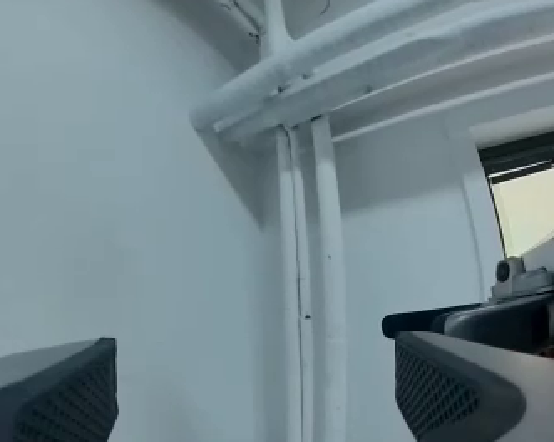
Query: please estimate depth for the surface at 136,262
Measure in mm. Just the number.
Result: 830
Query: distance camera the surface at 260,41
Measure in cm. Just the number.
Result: 139.4
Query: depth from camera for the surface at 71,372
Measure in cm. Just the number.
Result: 4.6
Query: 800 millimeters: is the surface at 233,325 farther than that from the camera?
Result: Yes
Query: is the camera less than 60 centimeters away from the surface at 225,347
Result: No
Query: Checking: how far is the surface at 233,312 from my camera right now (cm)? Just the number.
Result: 119.4
